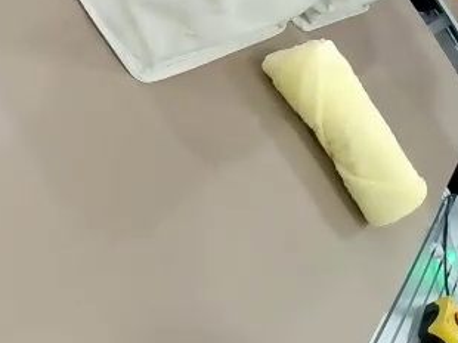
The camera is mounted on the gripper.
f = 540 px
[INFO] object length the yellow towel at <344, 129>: 0.214 meters.
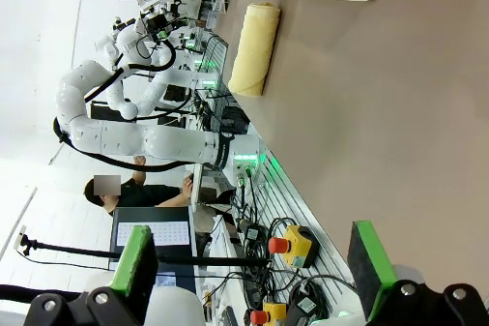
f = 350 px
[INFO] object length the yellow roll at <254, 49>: 0.216 meters.
